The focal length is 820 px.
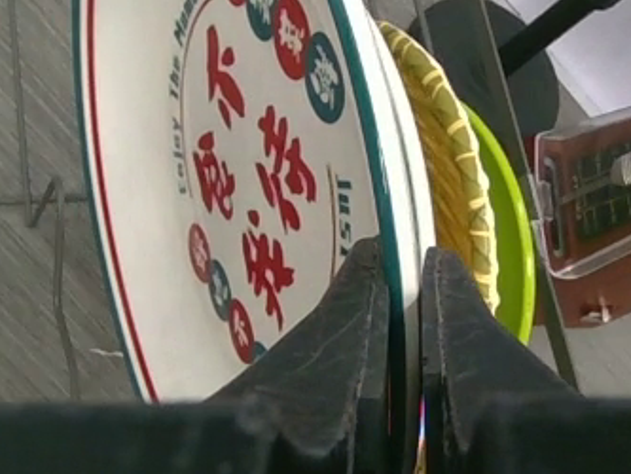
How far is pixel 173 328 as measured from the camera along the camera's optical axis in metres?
0.272

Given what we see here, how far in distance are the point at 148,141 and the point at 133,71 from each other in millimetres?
23

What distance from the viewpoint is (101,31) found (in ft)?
0.860

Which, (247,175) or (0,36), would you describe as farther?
(0,36)

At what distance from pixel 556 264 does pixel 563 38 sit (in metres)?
0.210

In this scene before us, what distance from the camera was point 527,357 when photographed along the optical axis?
91mm

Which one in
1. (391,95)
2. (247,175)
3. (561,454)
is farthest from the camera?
(247,175)

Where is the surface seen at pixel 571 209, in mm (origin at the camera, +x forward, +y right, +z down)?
(395, 127, -14)

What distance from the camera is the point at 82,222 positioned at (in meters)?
0.375

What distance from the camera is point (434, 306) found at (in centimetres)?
10.9

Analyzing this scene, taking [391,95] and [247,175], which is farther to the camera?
[247,175]

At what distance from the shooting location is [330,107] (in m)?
0.162

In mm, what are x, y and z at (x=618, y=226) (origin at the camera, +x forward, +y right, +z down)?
(372, 143, -5)

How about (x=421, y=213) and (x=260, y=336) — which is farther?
(x=260, y=336)

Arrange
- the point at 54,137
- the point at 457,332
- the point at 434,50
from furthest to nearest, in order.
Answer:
the point at 434,50 → the point at 54,137 → the point at 457,332

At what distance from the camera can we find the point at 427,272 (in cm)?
12.3

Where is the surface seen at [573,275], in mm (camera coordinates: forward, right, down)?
(397, 128, 19)

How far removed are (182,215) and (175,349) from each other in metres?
0.043

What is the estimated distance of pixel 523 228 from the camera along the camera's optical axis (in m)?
0.281

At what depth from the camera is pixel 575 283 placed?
0.405m

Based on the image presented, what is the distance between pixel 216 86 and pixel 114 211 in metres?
0.084

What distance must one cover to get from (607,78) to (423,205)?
456 mm
